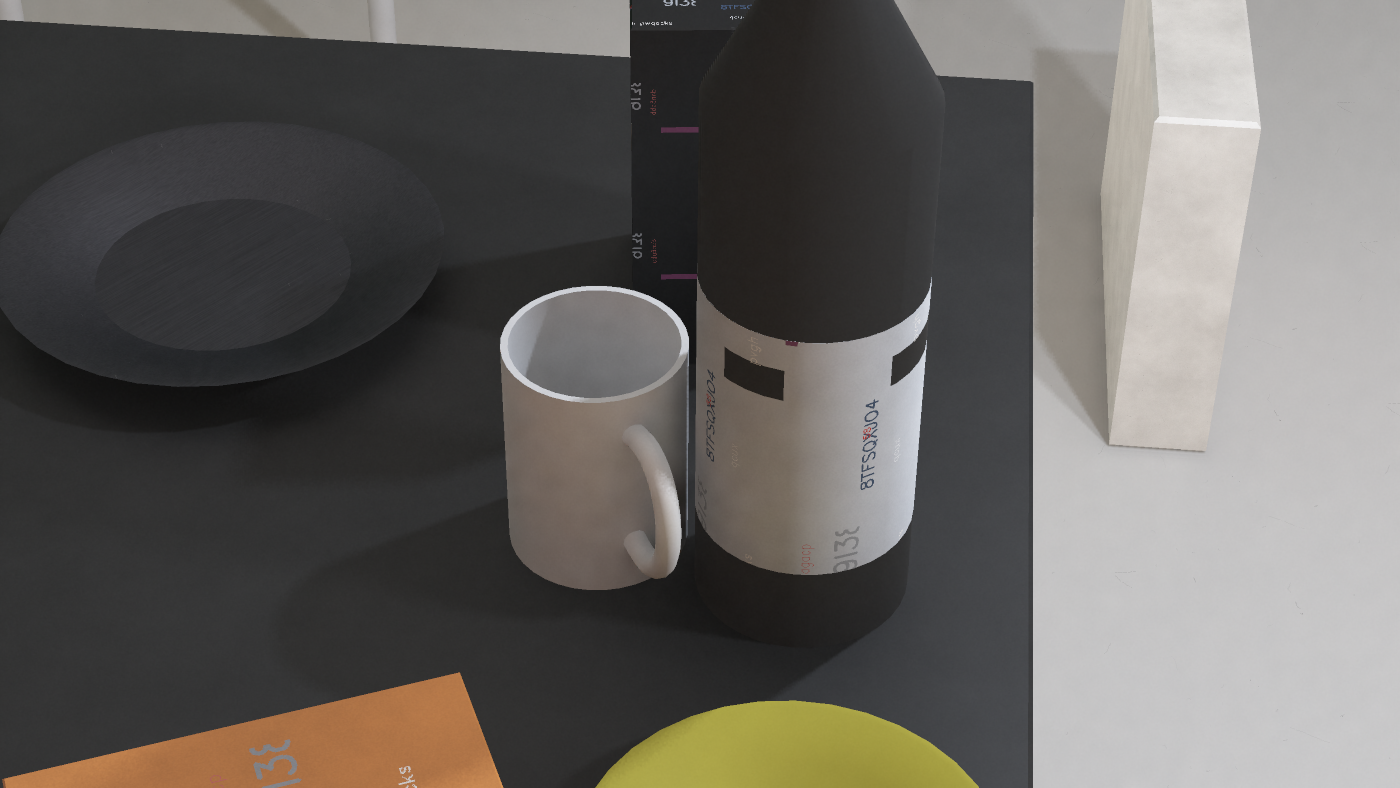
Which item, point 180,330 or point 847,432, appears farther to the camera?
point 180,330

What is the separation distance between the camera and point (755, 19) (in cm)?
91.1

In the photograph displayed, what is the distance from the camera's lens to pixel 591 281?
123.8 centimetres

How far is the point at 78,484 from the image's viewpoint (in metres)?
1.124

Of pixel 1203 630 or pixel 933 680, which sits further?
pixel 1203 630

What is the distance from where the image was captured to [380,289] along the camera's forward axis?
3.979 feet

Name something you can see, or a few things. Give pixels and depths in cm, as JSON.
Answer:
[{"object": "mug", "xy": [596, 450], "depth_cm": 102.9}]

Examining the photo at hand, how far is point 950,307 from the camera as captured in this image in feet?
4.019

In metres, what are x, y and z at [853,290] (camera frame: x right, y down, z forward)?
(0.055, -0.037, 0.940)

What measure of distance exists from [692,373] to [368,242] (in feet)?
0.582

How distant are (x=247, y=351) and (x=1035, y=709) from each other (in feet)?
3.792

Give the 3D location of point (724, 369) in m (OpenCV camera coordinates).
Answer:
(0.009, -0.009, 0.981)

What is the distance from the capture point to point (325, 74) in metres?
1.376

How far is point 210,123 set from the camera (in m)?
1.304

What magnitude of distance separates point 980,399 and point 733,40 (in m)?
0.302

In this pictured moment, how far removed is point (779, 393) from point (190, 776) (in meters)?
0.252

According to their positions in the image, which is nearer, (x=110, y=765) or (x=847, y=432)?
(x=110, y=765)

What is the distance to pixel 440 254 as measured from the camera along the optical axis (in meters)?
1.221
